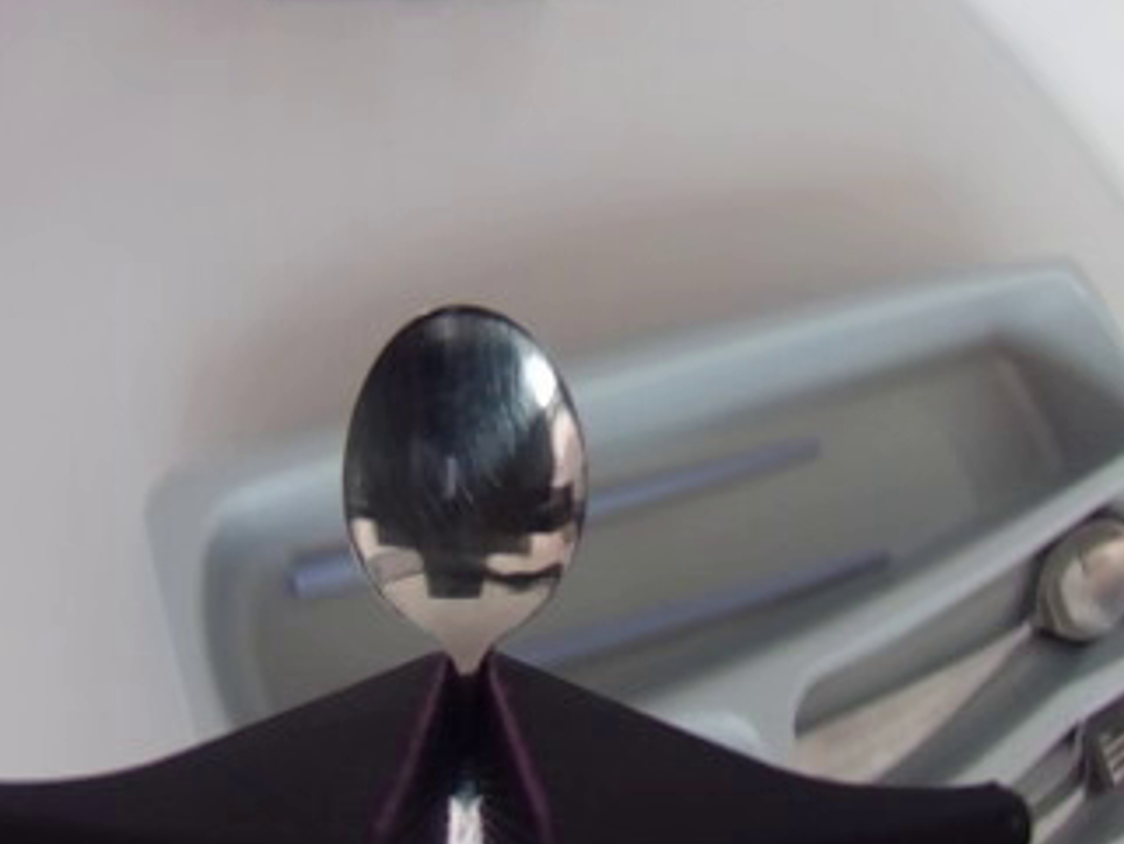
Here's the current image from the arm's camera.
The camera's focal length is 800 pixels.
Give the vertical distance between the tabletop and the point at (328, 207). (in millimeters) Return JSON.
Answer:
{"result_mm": 0}
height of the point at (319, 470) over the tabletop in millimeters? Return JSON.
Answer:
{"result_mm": 38}
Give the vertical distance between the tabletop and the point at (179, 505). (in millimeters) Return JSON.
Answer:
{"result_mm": 34}
